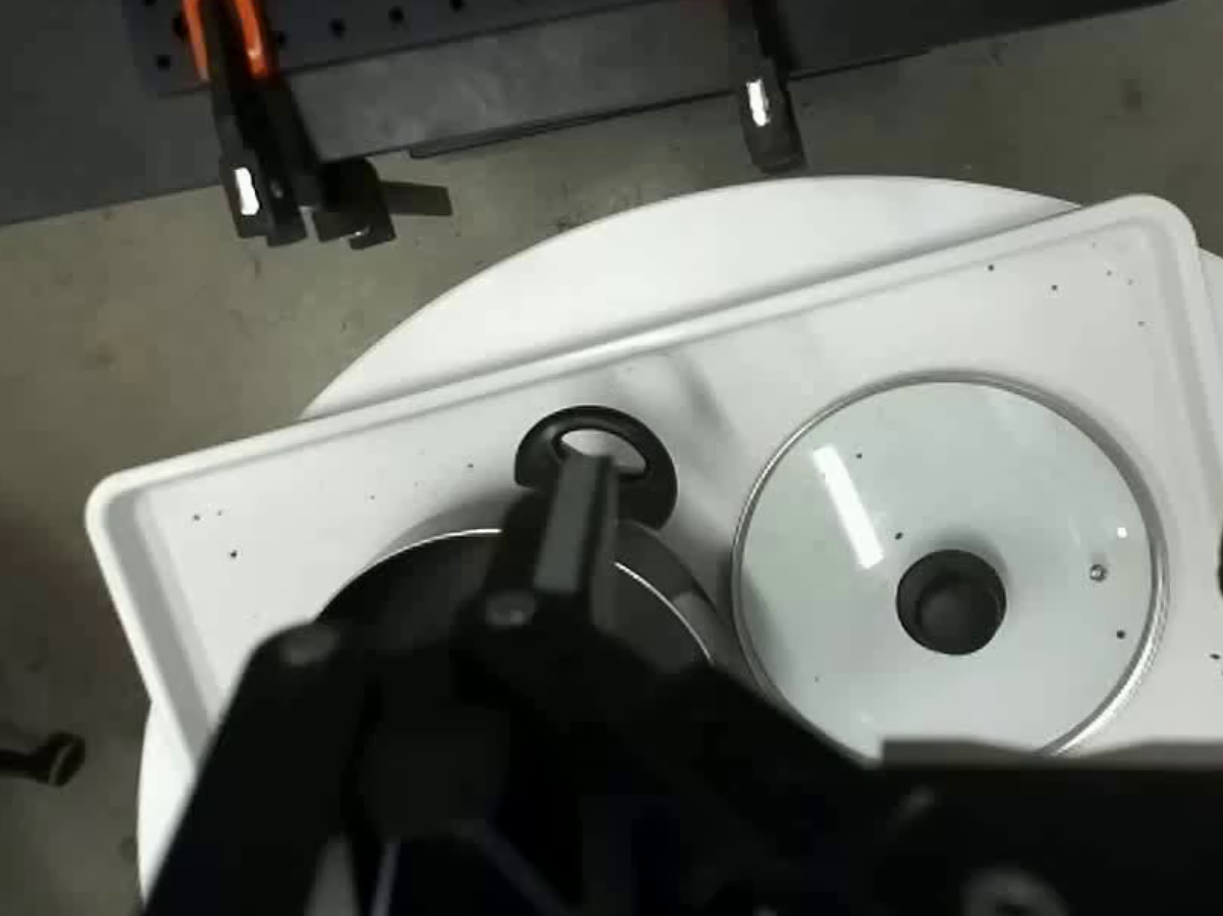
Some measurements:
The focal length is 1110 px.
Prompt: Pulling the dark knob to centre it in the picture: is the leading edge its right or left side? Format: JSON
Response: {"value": "left"}

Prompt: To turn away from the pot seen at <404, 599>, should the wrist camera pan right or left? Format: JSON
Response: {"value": "right"}

